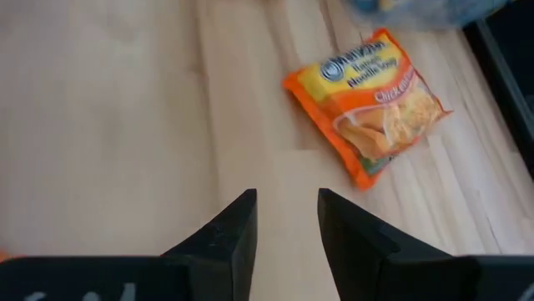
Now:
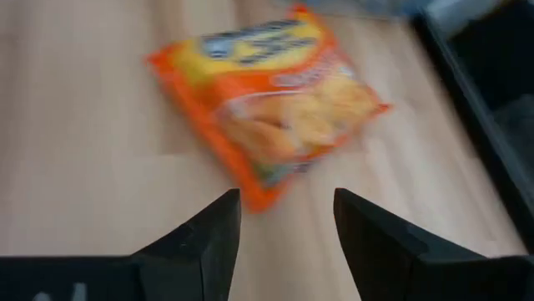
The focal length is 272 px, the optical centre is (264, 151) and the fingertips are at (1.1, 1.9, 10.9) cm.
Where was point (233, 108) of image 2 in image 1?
[347, 118]
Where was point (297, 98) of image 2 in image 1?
[389, 110]
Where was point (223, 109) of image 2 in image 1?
[339, 118]
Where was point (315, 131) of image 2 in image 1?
[401, 134]
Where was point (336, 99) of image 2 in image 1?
[414, 108]
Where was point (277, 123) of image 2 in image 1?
[377, 129]
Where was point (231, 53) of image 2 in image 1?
[342, 76]
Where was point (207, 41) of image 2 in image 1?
[324, 66]
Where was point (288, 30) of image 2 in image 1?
[377, 54]
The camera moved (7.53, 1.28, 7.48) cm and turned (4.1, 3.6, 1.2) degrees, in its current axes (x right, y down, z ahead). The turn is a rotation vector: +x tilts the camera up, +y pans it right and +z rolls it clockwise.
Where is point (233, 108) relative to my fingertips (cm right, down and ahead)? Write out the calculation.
Match in image 1: (347, 118)
Lens distortion: small
With the camera's turn undone = (347, 118) rotated by (-4.1, -3.6, -1.2) degrees = (328, 136)
Disparity in x = 328 - 233 = 95 px
Pixels from centre = 328 - 264 = 64 px
Depth = (focal length · move right - pixels from centre · move ahead) / disparity = (272 · 7.53 - 64 · 7.48) / 95 = (2048.16 - 478.72) / 95 = 1569.44 / 95 = 16.5 cm
Right of the camera = (x - centre x) · depth / focal length = (233 - 264) · 16.5 / 272 = -1.9 cm
Down from the camera = (y - centre y) · depth / focal length = (108 - 151) · 16.5 / 272 = -2.6 cm
Offset = (right, down, depth) - fingertips = (-1.9, -2.6, 16.5) - (1.1, 1.9, 10.9) = (-3.0, -4.5, 5.6) cm
Between the fingers? no
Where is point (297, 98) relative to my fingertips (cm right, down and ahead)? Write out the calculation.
Match in image 1: (389, 110)
Lens distortion: small
With the camera's turn undone = (389, 110) rotated by (-4.1, -3.6, -1.2) degrees = (367, 128)
Disparity in x = 367 - 297 = 70 px
Pixels from centre = 367 - 264 = 103 px
Depth = (focal length · move right - pixels from centre · move ahead) / disparity = (272 · 7.53 - 103 · 7.48) / 70 = (2048.16 - 770.44) / 70 = 1277.72 / 70 = 18.3 cm
Right of the camera = (x - centre x) · depth / focal length = (297 - 264) · 18.3 / 272 = 2.2 cm
Down from the camera = (y - centre y) · depth / focal length = (98 - 151) · 18.3 / 272 = -3.6 cm
Offset = (right, down, depth) - fingertips = (2.2, -3.6, 18.3) - (1.1, 1.9, 10.9) = (1.1, -5.5, 7.4) cm
Between the fingers? no
